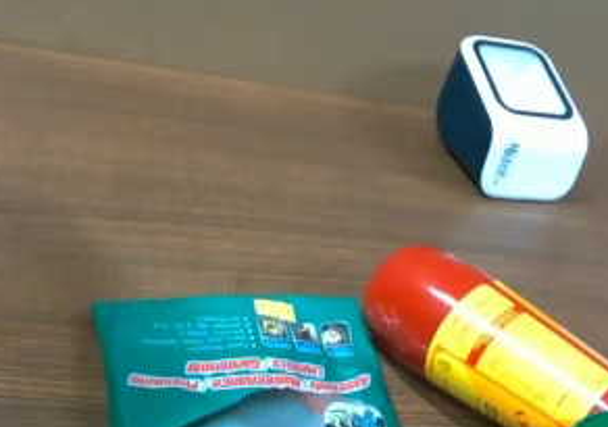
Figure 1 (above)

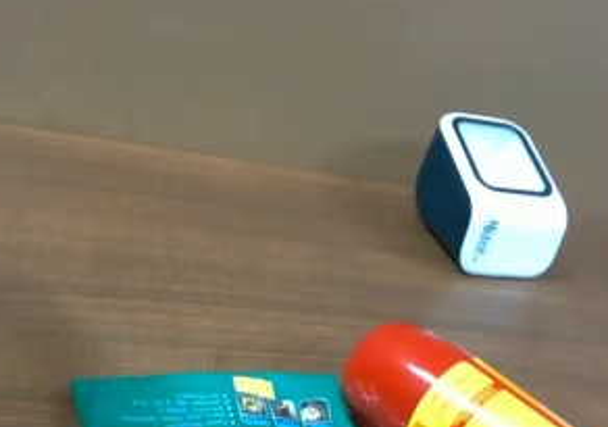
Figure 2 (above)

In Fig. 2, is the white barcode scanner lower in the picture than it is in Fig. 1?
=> yes
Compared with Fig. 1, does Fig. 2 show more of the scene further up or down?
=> up
